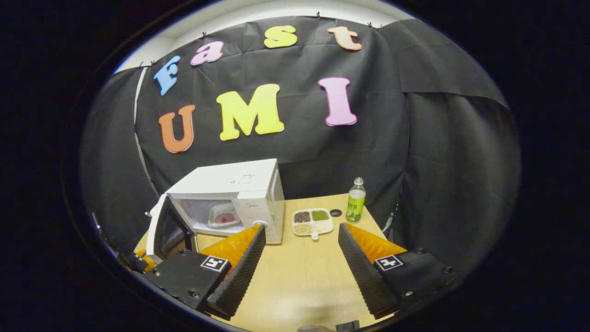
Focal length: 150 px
Now determine: the slim green-labelled plastic bottle located at x=355, y=200 or the boxy white enamelled microwave oven located at x=230, y=198, which is farther from the camera?
=> I think the slim green-labelled plastic bottle.
Let me know whether the point at x=208, y=90 is farther from the camera than 500 millimetres.
=> yes
What's the depth to the pale wood-grain desk located at x=299, y=272?
=> I'd say 334 millimetres.
please estimate depth for the point at x=190, y=109
=> Maybe 632 millimetres.
Please report the distance between the lens and the point at x=226, y=130.
=> The camera is 714 millimetres from the point at x=226, y=130.
